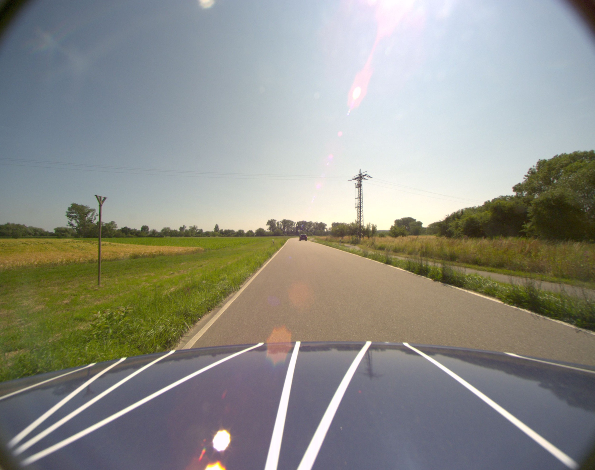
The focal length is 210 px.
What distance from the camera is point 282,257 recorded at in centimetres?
1509

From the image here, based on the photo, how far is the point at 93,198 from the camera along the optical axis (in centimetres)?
889

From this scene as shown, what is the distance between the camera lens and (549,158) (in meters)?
43.3

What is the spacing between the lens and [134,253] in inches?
733

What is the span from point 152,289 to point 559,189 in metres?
47.0

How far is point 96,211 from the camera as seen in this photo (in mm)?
9023

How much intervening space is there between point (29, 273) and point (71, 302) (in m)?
9.48

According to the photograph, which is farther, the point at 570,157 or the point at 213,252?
the point at 570,157

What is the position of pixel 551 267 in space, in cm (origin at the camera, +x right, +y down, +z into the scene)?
(896, 107, 739)

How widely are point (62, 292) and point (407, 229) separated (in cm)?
6692

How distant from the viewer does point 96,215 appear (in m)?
8.95

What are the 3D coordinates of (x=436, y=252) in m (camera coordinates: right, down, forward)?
(8.94, 0.97, 13.55)

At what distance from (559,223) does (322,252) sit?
35.3 metres

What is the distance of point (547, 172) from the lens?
38927mm

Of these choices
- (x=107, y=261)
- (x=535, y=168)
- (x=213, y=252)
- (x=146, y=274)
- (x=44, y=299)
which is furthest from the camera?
(x=535, y=168)

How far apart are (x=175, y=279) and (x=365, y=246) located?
25.3 metres

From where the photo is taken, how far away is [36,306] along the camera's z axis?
6.94 metres

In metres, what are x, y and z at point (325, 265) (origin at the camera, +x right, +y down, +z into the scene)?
(1.38, 1.46, 10.81)

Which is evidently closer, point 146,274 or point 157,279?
point 157,279

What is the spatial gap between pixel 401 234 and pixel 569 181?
31428 mm

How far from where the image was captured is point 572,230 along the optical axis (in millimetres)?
27954

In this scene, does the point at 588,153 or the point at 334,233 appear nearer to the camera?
the point at 588,153

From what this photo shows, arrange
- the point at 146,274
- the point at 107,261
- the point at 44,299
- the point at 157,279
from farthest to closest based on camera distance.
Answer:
the point at 107,261 > the point at 146,274 > the point at 157,279 > the point at 44,299
